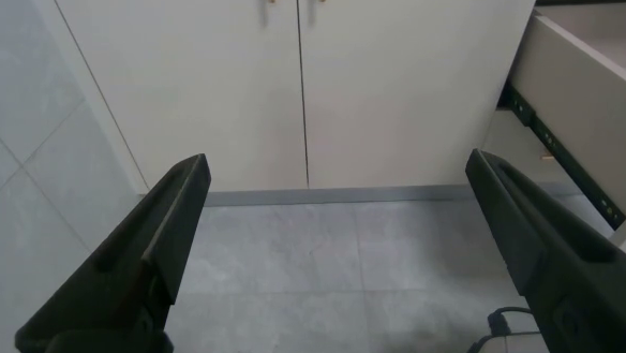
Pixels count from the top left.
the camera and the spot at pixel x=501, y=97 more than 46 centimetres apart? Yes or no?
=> yes
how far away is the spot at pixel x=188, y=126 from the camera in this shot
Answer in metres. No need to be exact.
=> ~0.78 metres
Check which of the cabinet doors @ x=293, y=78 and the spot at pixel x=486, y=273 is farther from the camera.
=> the spot at pixel x=486, y=273
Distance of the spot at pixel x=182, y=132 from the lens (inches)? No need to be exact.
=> ~31 inches
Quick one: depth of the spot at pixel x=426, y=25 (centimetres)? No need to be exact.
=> ~64 centimetres
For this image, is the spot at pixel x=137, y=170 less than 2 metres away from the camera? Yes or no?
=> yes
